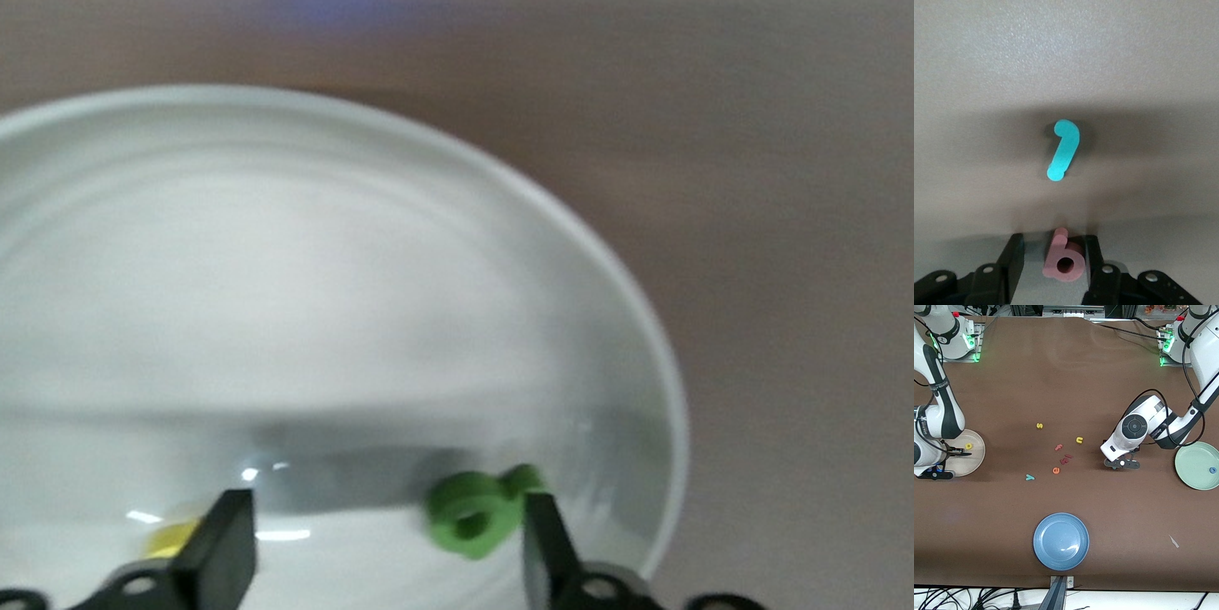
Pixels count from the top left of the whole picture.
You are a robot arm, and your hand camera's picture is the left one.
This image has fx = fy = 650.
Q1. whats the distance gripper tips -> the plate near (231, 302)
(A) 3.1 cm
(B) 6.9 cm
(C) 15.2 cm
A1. (B) 6.9 cm

